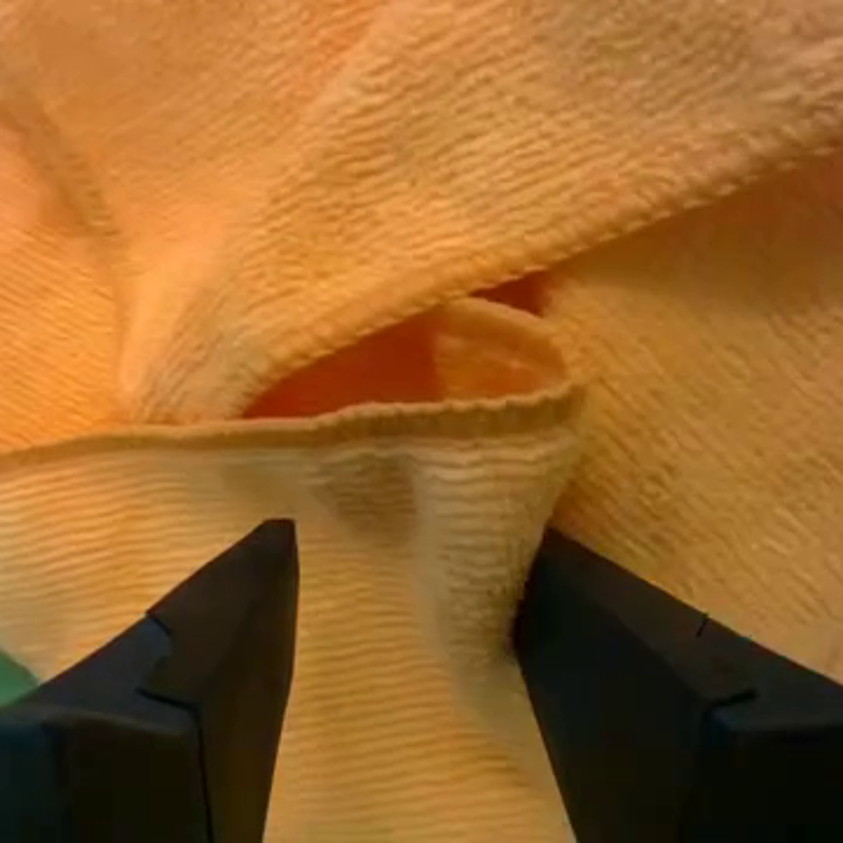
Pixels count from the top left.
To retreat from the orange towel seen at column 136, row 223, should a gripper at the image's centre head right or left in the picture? right
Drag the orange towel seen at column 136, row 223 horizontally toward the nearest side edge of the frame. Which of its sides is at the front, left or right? left
